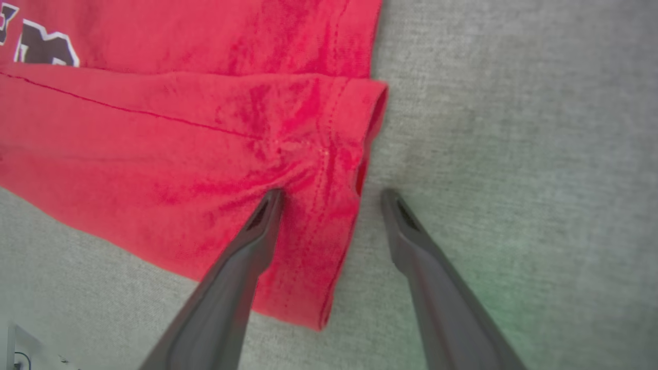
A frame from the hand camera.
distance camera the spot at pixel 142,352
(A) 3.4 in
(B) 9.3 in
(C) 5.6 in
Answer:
(C) 5.6 in
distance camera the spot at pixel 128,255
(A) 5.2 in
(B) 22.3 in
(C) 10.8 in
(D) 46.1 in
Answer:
(A) 5.2 in
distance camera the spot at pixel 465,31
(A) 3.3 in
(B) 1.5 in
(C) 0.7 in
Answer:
(A) 3.3 in
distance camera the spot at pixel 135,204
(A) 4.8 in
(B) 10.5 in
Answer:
(A) 4.8 in
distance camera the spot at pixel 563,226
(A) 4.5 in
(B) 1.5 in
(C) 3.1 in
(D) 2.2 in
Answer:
(C) 3.1 in
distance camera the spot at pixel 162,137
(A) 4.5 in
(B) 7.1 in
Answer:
(A) 4.5 in
